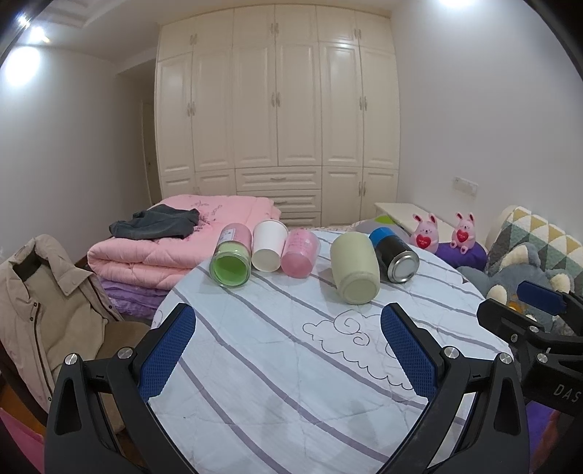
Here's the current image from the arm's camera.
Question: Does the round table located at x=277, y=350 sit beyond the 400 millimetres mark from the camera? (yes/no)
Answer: No.

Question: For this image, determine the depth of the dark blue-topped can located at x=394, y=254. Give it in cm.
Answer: ~34.7 centimetres.

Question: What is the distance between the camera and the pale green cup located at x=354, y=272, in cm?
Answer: ~30.3 centimetres.

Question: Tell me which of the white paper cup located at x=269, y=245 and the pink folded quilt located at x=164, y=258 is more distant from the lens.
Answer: The pink folded quilt.

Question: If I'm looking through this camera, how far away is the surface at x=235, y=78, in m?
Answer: ~1.652 metres.

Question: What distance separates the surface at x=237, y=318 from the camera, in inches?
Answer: ~11.7 inches.

